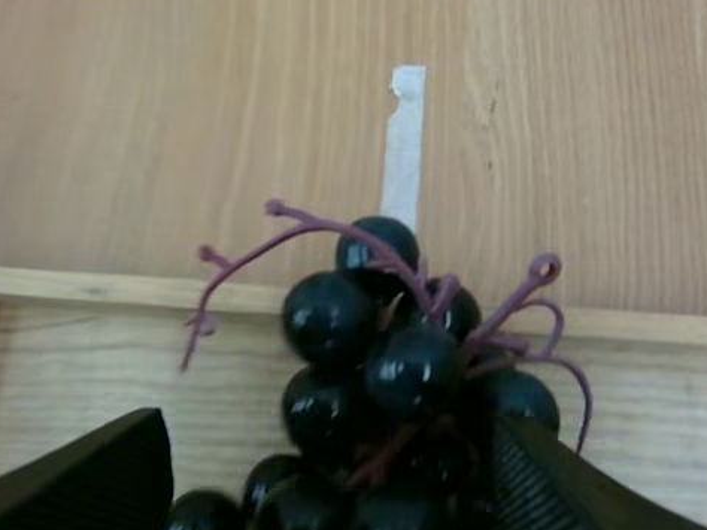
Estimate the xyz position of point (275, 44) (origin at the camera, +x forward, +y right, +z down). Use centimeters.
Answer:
(21.8, -2.9, -8.2)

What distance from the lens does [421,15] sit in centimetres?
21.5

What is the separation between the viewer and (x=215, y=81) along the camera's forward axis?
21.6 cm

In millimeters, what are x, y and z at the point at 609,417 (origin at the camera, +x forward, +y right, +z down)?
(156, 72, 43)

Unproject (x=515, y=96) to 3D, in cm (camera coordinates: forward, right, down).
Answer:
(20.0, 5.7, -5.9)

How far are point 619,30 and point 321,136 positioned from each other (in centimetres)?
11.4

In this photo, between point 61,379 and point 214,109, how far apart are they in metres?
0.104

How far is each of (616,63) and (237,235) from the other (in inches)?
5.72

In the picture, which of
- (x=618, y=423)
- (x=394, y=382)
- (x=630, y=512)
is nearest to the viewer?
(x=630, y=512)

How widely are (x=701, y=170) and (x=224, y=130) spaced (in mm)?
163

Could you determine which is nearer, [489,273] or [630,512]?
[630,512]

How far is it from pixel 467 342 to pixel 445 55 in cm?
12.4

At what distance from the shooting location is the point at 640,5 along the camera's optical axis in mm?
205

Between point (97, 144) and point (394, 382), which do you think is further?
point (97, 144)

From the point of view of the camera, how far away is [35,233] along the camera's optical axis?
0.205 meters

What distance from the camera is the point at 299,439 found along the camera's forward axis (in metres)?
0.127

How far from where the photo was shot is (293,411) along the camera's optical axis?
0.127 m

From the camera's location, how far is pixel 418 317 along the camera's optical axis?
0.123 metres

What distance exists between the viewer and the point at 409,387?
112 millimetres

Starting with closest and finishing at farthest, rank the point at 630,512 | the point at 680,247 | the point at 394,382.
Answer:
the point at 630,512 < the point at 394,382 < the point at 680,247

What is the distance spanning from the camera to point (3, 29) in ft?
0.768

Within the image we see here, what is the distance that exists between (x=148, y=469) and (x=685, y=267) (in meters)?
0.161

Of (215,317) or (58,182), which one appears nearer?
(215,317)
